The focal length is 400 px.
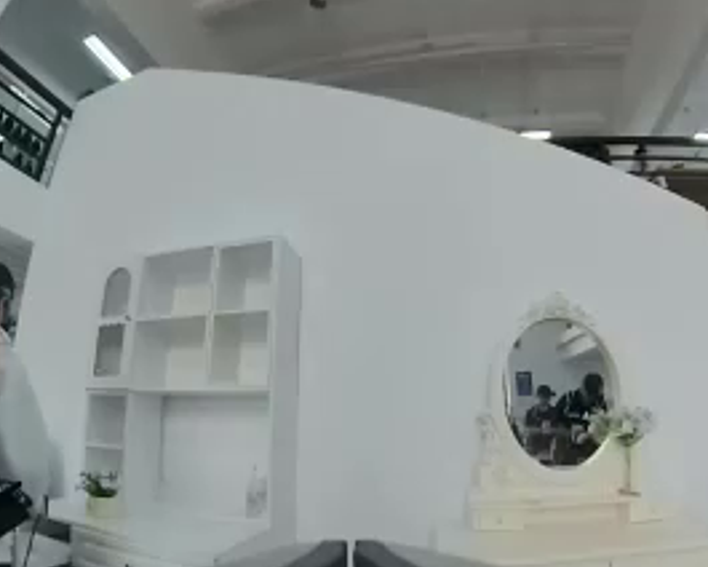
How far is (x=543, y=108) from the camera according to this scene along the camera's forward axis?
5253mm

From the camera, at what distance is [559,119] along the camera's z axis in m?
5.305

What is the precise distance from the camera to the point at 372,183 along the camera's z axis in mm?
1748

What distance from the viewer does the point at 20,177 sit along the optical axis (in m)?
2.432

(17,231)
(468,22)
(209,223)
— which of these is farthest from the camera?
(468,22)

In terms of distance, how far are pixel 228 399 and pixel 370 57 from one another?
4.732 meters

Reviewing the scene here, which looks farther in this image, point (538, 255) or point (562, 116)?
point (562, 116)

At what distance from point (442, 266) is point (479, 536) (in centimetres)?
97.6

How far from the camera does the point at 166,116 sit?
2.220 m

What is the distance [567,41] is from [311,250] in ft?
16.305

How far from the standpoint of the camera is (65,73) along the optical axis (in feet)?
12.281

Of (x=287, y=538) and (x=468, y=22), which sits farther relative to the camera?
(x=468, y=22)

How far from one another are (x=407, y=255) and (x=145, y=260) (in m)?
1.145

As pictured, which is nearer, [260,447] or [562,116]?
[260,447]

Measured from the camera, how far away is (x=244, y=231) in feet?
5.802

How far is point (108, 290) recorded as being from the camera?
67.29 inches

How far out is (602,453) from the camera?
1.218 metres

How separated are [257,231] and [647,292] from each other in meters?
1.630

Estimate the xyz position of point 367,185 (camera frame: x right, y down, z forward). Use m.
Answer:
(0.058, -0.424, 1.746)

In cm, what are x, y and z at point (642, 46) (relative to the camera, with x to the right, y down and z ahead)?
(349.6, -299.7, 408.2)

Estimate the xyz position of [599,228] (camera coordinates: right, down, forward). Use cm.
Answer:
(100.0, -24.3, 151.8)

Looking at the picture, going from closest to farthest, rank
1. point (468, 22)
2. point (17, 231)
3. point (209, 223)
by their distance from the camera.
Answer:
point (209, 223) < point (17, 231) < point (468, 22)

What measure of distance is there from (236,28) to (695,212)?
4.966 metres
